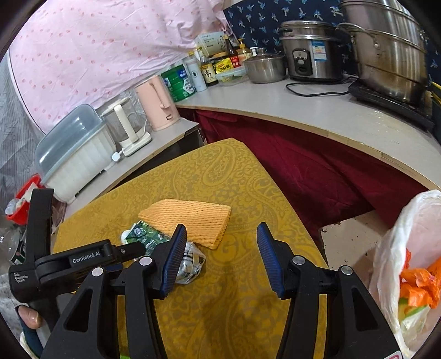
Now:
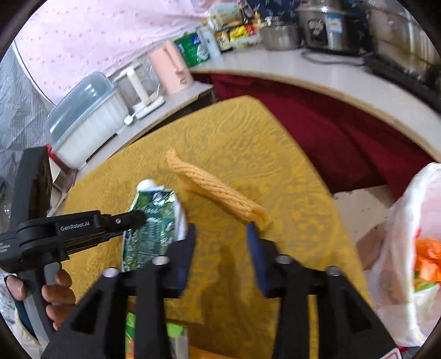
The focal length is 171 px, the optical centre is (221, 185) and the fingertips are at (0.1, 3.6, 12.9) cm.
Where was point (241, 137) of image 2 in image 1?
[226, 187]
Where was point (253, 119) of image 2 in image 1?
[238, 166]
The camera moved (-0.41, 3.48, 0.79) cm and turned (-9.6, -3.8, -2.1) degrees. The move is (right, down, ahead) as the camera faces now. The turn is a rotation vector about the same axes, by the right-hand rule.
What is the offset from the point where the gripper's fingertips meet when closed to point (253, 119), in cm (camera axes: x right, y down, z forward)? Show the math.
Same point in image 1: (238, 166)
Lens distortion: too large to triangulate
Estimated depth ≈ 29.3 cm
Right of the camera ≈ 5.8 cm
Down from the camera ≈ -11.9 cm
Offset = (right, down, depth) - fingertips = (5.8, -11.9, 29.3) - (0.1, 3.6, 12.9) = (5.7, -15.5, 16.4) cm
If I closed now, would that point be between the fingertips? no
